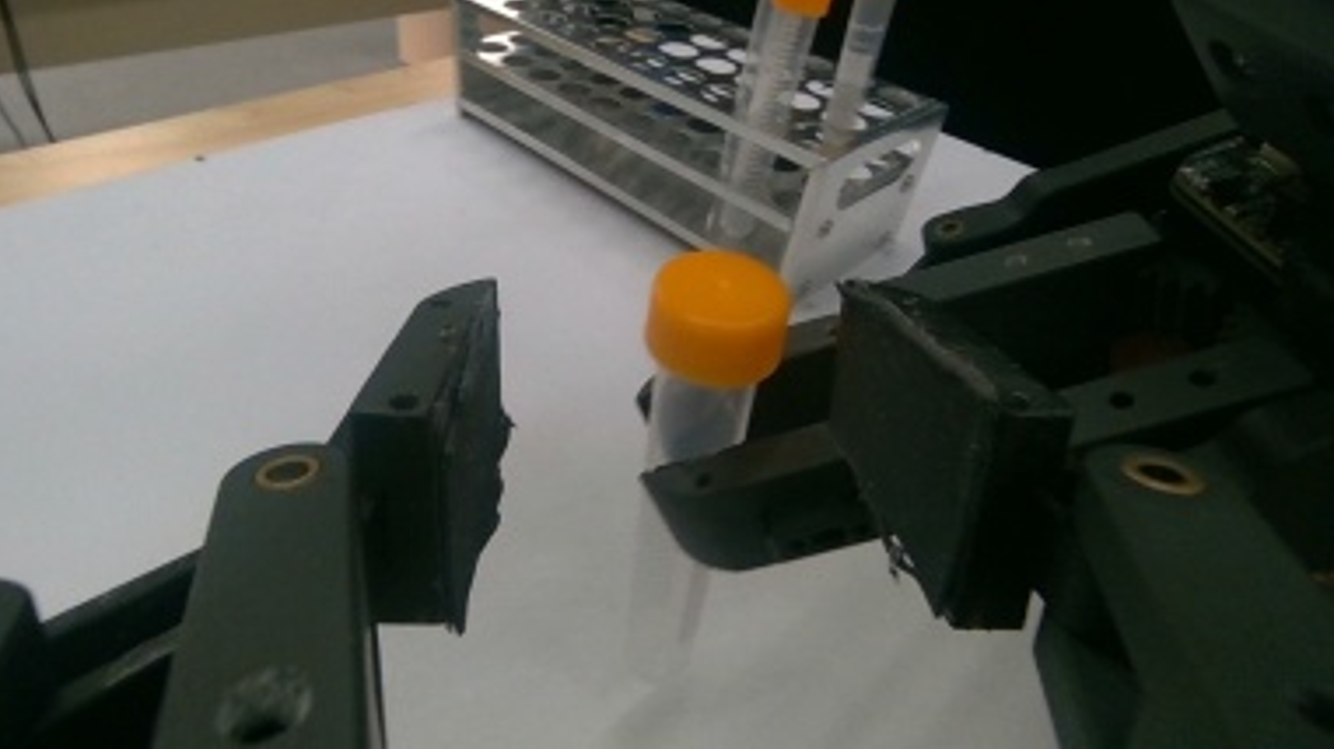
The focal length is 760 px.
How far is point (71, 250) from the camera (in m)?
0.324
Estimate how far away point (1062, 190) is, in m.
0.147
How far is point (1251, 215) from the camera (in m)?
0.119
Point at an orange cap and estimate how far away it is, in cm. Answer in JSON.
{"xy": [723, 302], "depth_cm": 11.2}
